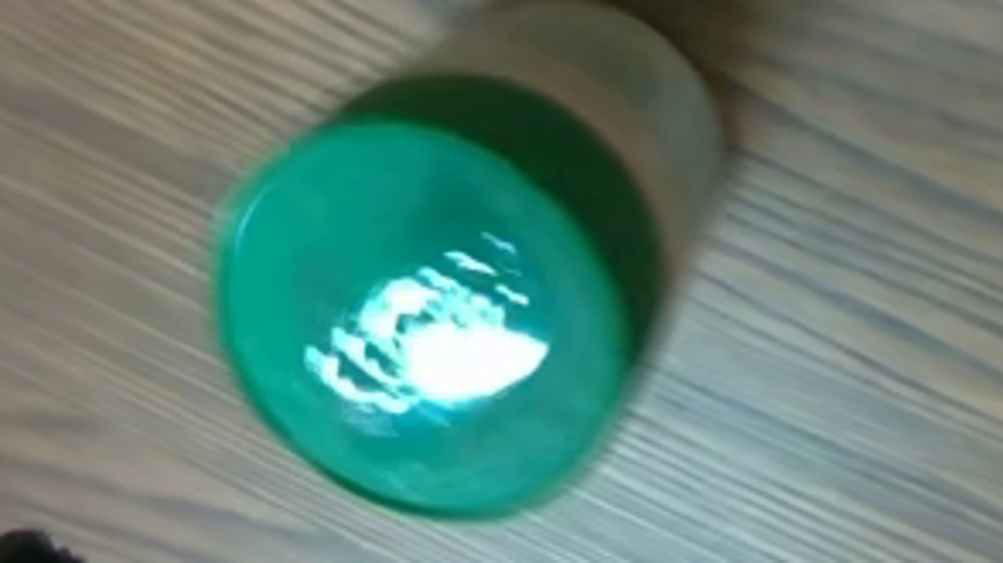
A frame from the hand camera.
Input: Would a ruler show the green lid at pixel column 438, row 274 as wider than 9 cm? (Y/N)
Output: N
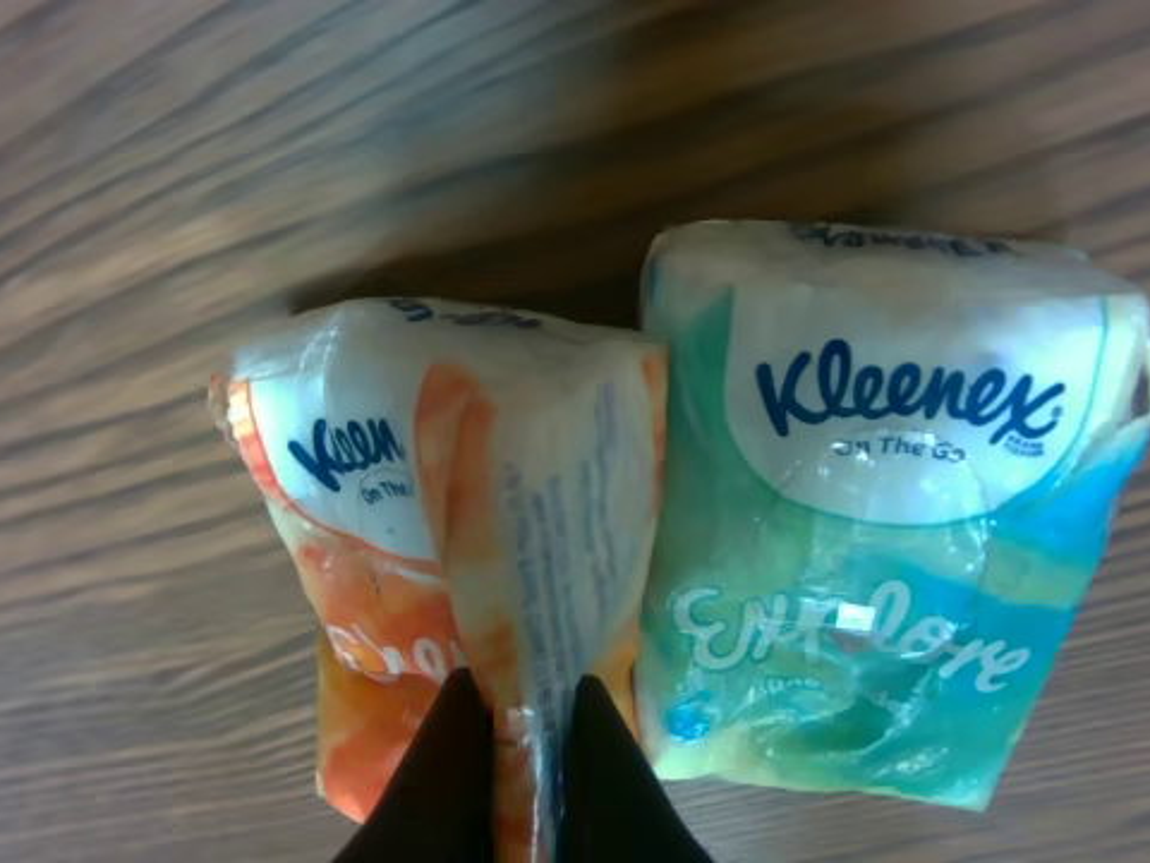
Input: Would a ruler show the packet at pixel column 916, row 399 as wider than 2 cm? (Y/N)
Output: Y
